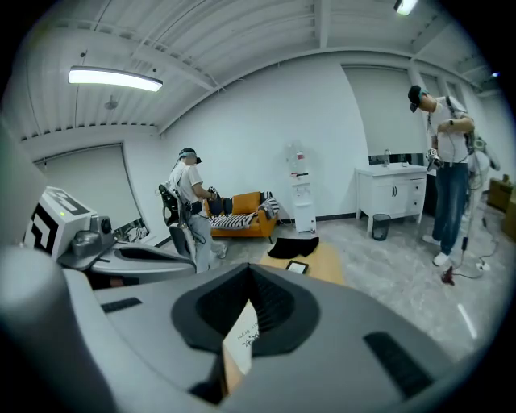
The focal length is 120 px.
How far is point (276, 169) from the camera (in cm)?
183.7
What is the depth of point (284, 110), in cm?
150.1
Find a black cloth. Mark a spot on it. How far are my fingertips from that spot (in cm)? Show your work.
Where the fingertips would meet: at (245, 263), depth: about 10.7 cm
Black cloth: at (285, 247), depth: about 82.7 cm
Forward = object depth - fingertip depth = 82.7 - 10.7 = 72.0 cm
Right of the fingertips: about 24.5 cm
Down from the fingertips: about 24.3 cm
Distance = sqrt(forward^2 + right^2 + down^2) = sqrt(72.0^2 + 24.5^2 + 24.3^2) = 79.8 cm
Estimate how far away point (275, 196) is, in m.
1.979
